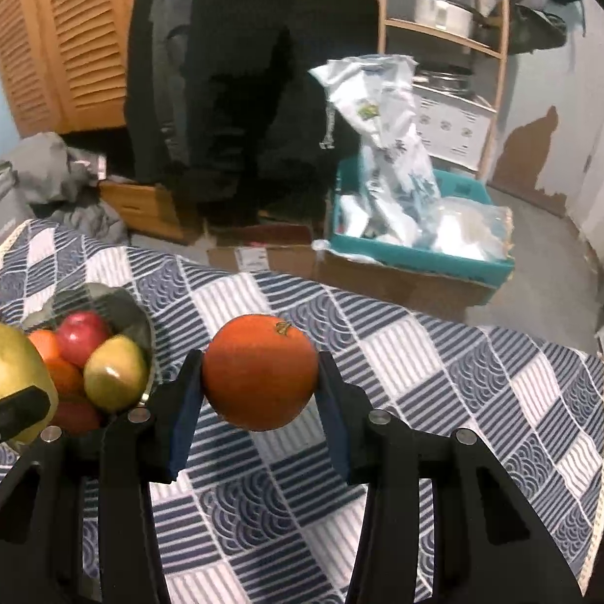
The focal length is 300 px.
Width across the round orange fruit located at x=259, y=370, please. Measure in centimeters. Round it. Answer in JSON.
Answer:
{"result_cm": 4}
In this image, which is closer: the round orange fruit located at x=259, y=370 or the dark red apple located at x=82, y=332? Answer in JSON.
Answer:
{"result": "round orange fruit"}
